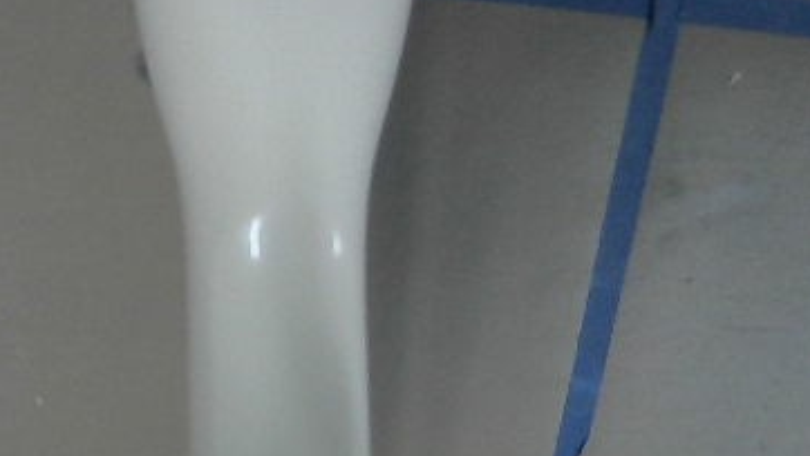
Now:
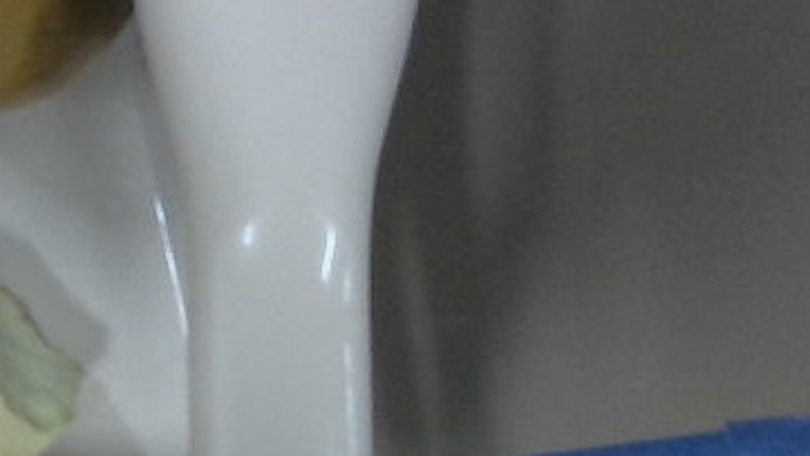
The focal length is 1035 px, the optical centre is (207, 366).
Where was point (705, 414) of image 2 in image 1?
out of view
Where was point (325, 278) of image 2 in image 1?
moved
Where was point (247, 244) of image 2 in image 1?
moved
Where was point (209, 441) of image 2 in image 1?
moved
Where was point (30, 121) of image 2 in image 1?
out of view
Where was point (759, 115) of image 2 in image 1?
out of view
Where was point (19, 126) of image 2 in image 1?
out of view
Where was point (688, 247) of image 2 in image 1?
out of view
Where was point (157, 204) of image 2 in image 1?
out of view
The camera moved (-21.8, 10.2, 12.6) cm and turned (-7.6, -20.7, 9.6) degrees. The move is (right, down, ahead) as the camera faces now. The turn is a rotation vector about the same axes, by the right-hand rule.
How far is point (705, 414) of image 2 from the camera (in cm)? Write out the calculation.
In image 1: out of view, so can't triangulate
Depth by eye ≈ 21.2 cm
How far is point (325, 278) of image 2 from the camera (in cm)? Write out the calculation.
In image 1: it moved, so can't triangulate
Depth by eye ≈ 13.1 cm
